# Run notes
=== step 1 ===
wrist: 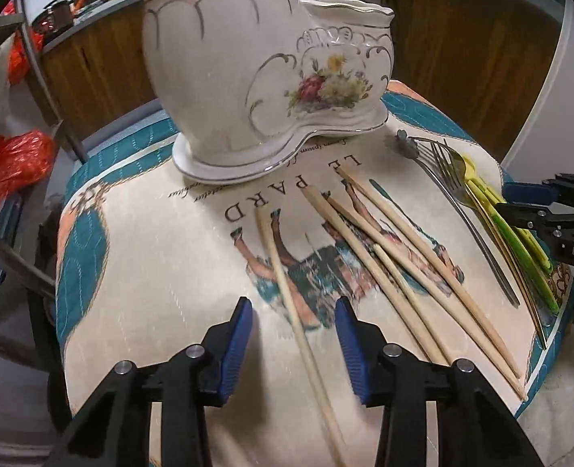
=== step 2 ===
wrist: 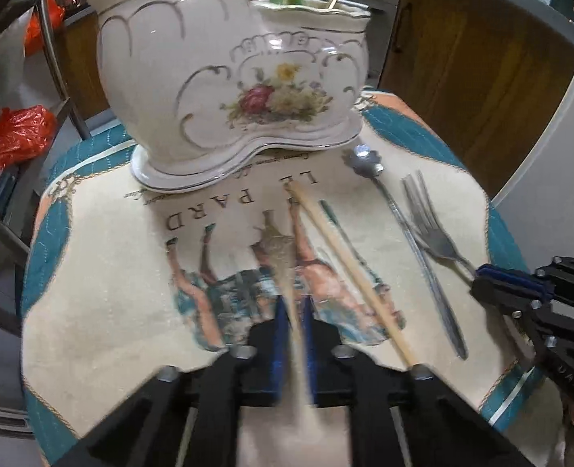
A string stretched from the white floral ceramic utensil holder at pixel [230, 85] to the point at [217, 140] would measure 37 mm.
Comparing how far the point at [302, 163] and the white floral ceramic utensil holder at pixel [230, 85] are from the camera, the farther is the point at [302, 163].
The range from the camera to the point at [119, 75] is 78 mm.
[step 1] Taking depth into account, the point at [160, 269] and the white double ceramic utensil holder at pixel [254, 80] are 118 mm apart.
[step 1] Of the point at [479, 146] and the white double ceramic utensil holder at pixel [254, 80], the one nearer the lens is the white double ceramic utensil holder at pixel [254, 80].
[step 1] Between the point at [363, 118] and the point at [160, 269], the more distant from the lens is the point at [363, 118].
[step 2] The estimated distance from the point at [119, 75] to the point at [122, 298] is 122 mm.
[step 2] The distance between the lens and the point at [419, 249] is 150 mm.
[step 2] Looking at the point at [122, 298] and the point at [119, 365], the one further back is the point at [122, 298].
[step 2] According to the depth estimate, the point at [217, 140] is 135 mm from the camera.
